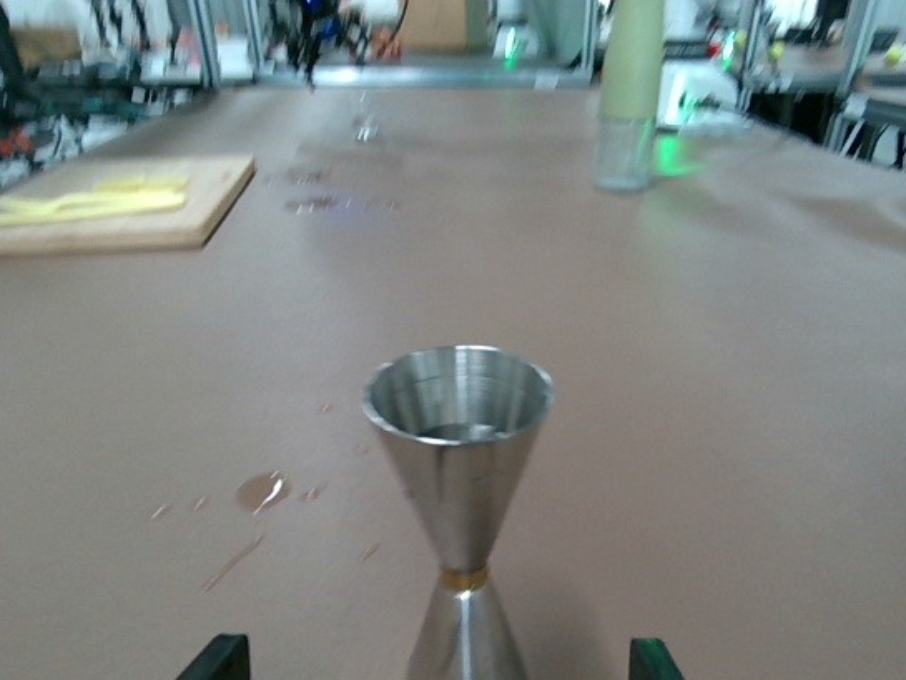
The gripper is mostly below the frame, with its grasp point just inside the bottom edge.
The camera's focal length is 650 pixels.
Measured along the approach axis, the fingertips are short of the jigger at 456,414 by 14 millimeters.
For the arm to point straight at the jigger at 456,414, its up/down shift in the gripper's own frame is 59 millimeters up.
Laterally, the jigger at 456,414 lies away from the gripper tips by 3 millimeters to the right.
